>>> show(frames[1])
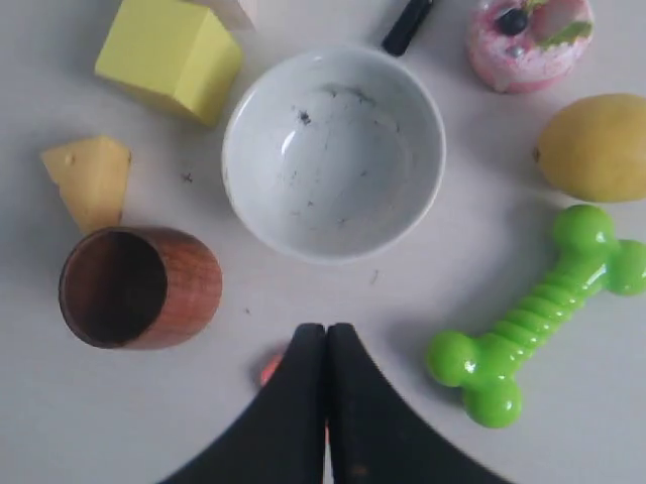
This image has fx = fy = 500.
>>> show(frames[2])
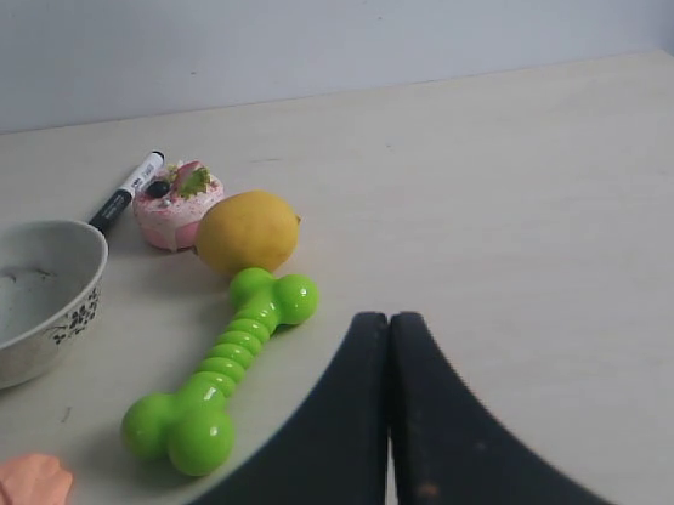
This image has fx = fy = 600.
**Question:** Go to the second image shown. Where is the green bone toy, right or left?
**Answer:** left

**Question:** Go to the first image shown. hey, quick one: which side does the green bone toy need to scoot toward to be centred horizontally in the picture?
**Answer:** left

